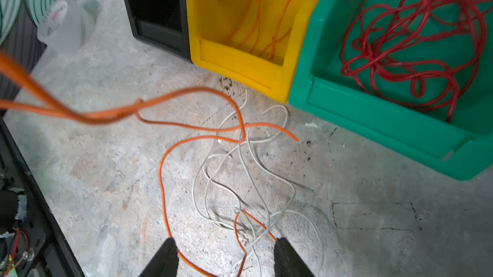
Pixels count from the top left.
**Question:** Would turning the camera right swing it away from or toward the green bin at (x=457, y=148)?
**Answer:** toward

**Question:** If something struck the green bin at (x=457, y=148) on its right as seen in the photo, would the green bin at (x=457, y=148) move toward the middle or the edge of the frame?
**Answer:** the middle

